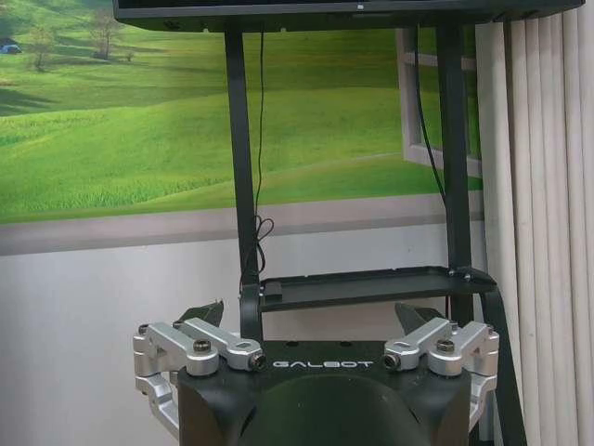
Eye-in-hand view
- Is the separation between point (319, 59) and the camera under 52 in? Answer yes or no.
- Yes.
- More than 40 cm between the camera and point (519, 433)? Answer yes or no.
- Yes.
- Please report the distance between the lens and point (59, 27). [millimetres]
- About 938 mm from the camera.
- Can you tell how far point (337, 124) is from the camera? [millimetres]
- Roughly 973 mm.
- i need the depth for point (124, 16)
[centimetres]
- Looks like 68.3 cm.
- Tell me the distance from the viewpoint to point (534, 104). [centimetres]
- I'd estimate 84.5 cm.
